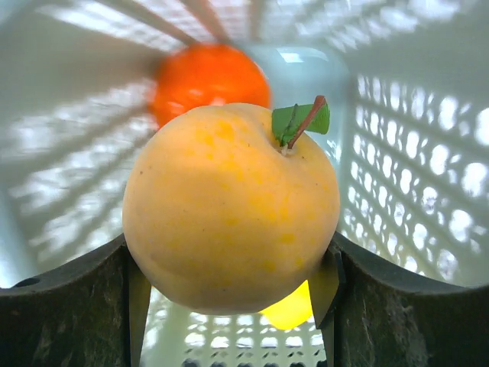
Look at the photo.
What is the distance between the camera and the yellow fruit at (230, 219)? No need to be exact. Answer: approximately 9 cm
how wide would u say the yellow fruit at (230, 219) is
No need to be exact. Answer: approximately 7 cm
